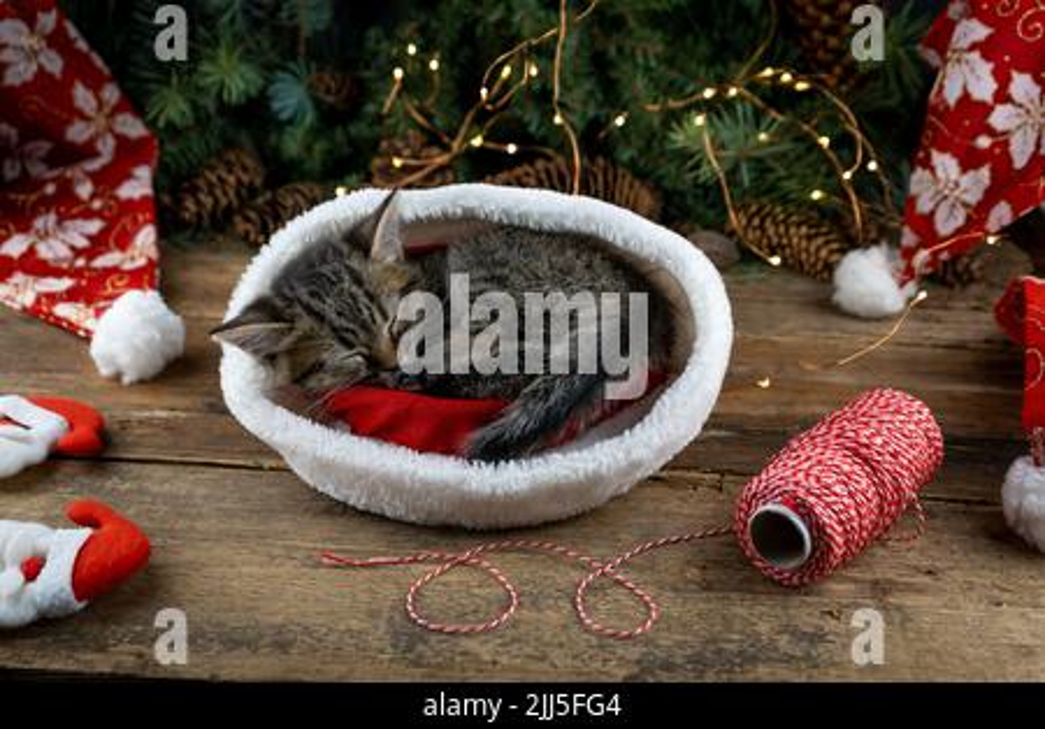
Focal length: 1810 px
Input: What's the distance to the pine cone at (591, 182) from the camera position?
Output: roughly 105.9 cm
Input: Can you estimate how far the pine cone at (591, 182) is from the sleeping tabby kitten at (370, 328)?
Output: roughly 27.1 cm
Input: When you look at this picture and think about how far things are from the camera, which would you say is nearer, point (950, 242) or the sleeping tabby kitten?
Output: the sleeping tabby kitten
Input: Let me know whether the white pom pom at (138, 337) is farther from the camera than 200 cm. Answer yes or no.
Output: no
